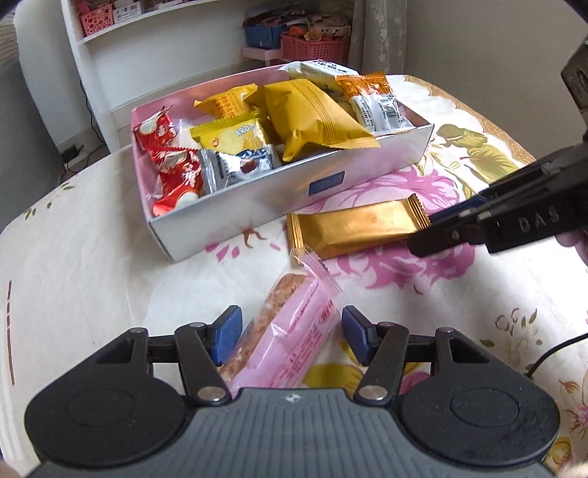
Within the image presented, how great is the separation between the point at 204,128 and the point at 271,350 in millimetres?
179

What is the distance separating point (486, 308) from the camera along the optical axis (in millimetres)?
159

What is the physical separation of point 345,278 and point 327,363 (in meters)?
0.058

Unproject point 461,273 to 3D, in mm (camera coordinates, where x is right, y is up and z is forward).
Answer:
(128, -17, 176)

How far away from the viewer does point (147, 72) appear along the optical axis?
0.806m

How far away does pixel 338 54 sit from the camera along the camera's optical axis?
79.1cm

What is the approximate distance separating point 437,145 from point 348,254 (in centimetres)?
20.0

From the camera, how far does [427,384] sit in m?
0.059

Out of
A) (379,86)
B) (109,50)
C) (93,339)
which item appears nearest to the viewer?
(93,339)

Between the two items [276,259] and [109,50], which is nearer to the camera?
[276,259]

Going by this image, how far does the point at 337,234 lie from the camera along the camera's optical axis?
0.602ft

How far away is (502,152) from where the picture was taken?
285 millimetres

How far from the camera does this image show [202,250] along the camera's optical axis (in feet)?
0.619

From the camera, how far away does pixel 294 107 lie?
0.595 feet

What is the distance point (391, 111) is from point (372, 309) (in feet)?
0.514

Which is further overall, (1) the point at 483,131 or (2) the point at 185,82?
(2) the point at 185,82

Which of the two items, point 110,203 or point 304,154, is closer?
point 304,154

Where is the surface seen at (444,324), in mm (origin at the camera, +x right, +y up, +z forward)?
(100, -49, 155)

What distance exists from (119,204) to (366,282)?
0.721 feet

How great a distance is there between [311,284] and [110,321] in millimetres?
140

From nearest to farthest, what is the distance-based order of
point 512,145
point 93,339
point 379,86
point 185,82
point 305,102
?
point 93,339 → point 305,102 → point 379,86 → point 512,145 → point 185,82

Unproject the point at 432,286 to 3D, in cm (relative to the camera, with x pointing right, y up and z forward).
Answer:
(9.8, -2.5, 17.1)

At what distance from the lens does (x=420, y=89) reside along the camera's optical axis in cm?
38.0
